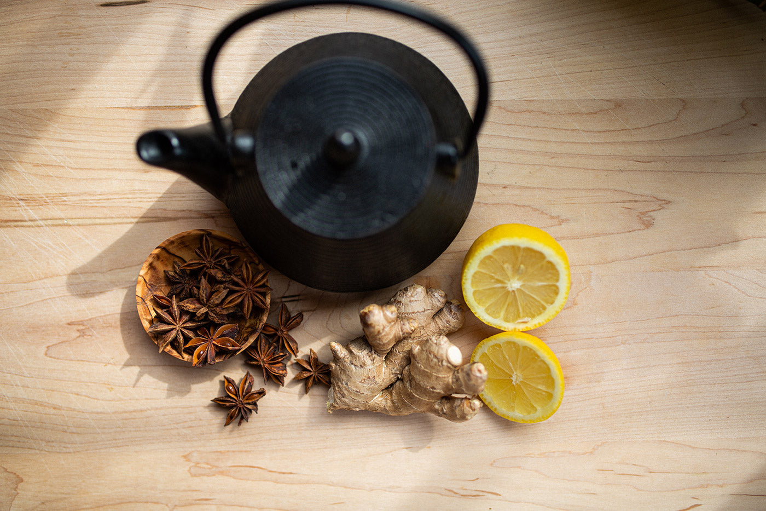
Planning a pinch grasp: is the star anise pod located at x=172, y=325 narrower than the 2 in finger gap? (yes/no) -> Yes.
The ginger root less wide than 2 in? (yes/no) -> No.
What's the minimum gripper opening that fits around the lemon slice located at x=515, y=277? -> 2.3 in.
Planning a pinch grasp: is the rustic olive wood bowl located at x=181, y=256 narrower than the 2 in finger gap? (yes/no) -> No.
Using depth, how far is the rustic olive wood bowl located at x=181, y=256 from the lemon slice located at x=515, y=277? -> 7.5 in.
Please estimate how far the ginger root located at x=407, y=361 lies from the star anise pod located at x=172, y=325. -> 5.3 in.
